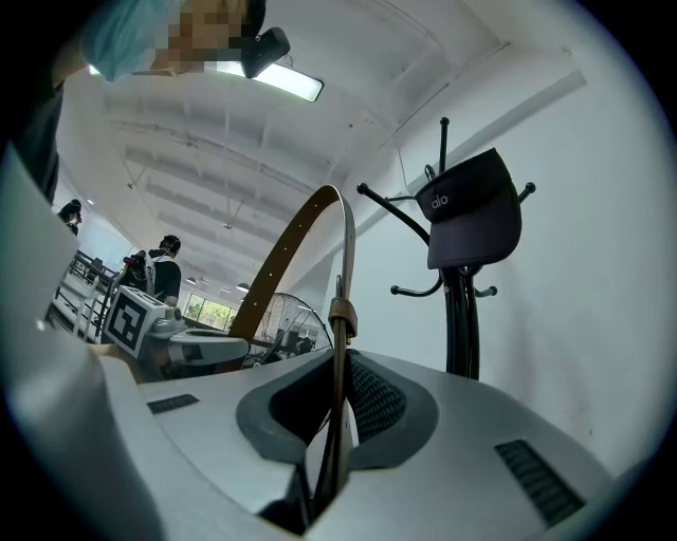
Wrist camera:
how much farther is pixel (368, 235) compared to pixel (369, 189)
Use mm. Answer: ~995 mm
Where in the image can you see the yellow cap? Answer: Can't see any yellow cap
